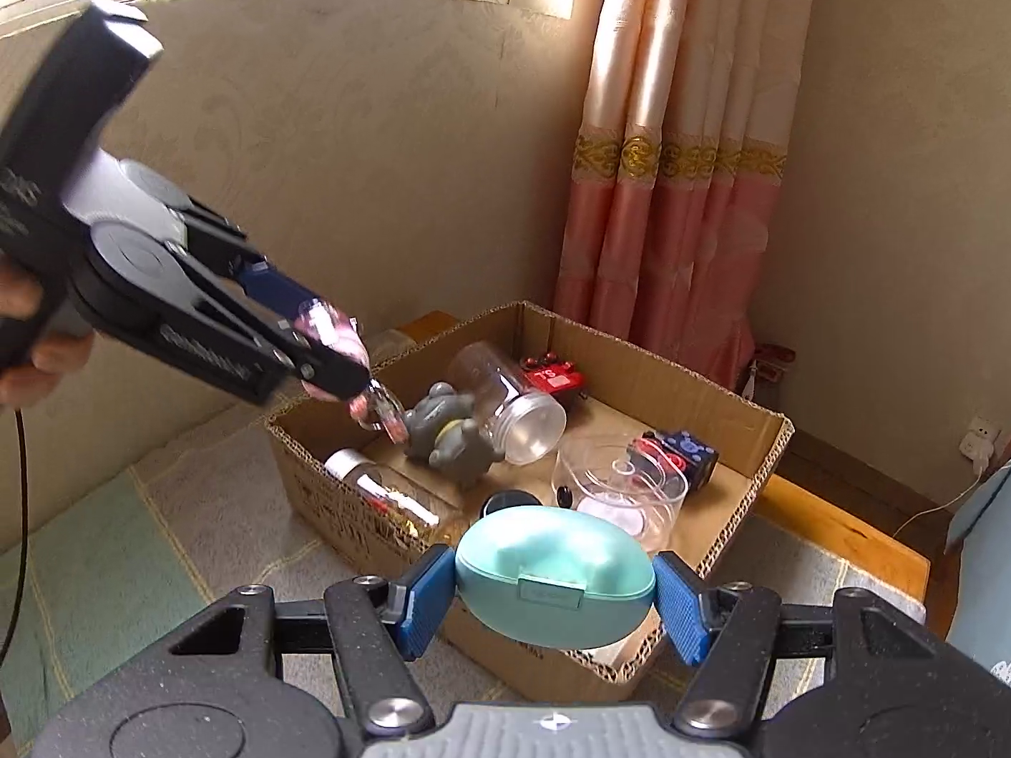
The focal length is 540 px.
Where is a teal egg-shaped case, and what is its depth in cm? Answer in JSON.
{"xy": [546, 576], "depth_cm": 12.4}
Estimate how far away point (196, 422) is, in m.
0.40
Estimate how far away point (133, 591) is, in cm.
26.3
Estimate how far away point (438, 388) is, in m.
0.35
